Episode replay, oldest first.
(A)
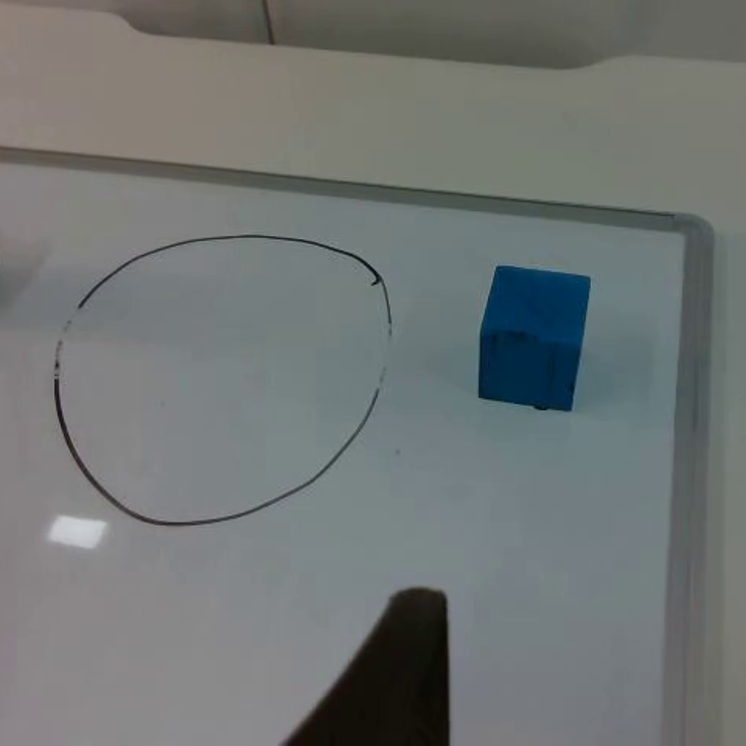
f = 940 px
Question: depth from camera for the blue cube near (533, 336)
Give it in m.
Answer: The blue cube near (533, 336) sits 0.456 m from the camera.

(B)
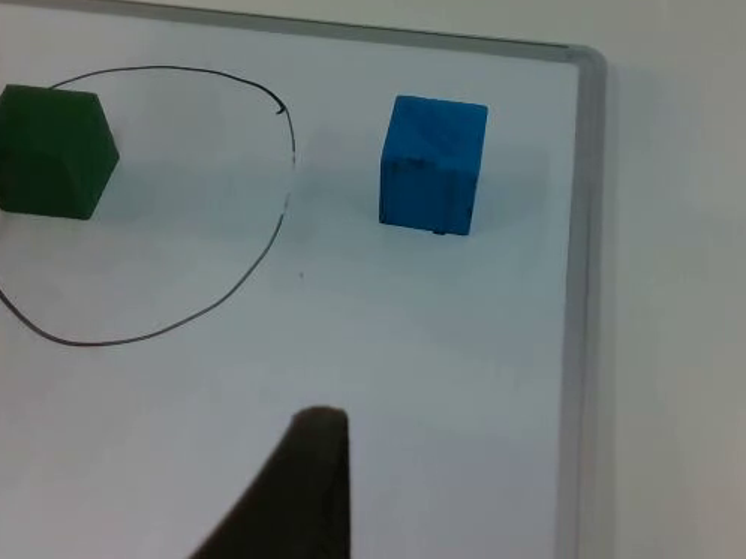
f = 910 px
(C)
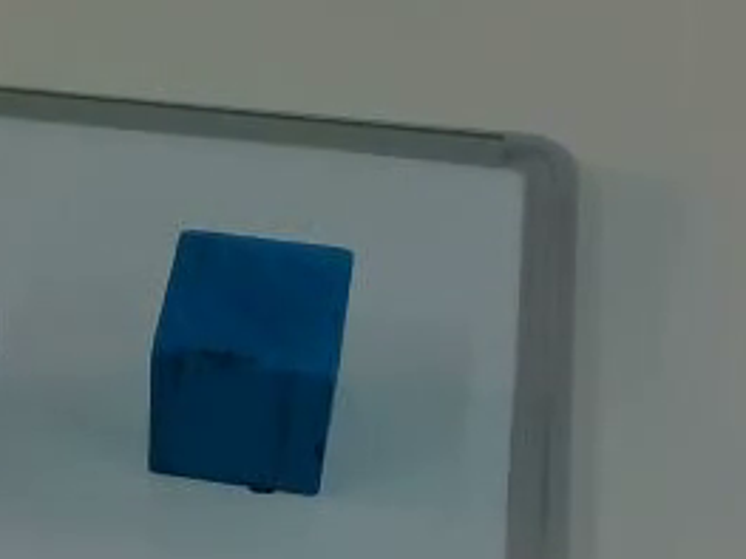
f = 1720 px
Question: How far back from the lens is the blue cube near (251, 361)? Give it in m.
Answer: The estimated depth of the blue cube near (251, 361) from the camera is 0.455 m.

